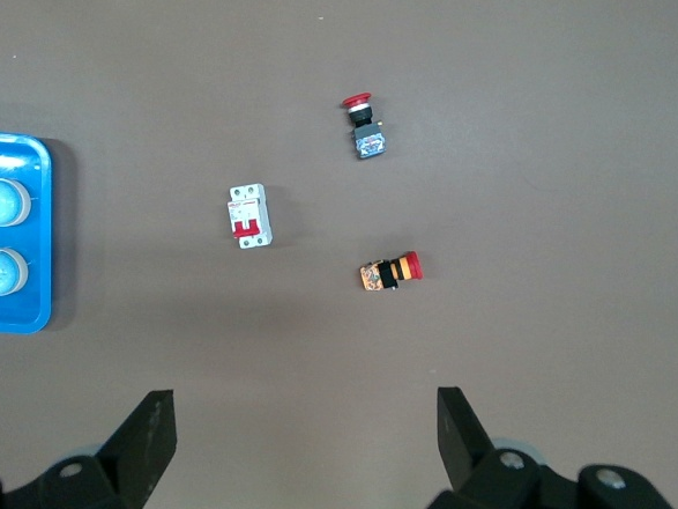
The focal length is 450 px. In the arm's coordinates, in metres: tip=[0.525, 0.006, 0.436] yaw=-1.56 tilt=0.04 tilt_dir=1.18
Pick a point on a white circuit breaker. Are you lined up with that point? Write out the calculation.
White circuit breaker: pixel (248, 213)
Going straight down, the gripper lands at: (337, 244)
Error right in the image: about -0.103 m
Error up in the image: about 0.047 m
Image right, in the arm's axes = (cos(yaw), sin(yaw)) = (cos(-1.56), sin(-1.56)) = (0.011, -1.000)
Image up, in the arm's axes = (-sin(yaw), cos(yaw)) = (1.000, 0.011)
Move = error right * image right + error up * image up = -0.103 * (0.011, -1.000) + 0.047 * (1.000, 0.011) = (0.046, 0.104) m
New position = tip + move = (0.525, 0.006) + (0.046, 0.104) = (0.571, 0.110) m
Length of the move = sqrt(0.046^2 + 0.104^2) = 0.114 m
Lined up (within 0.02 m)? 0.114 >= 0.02, so no
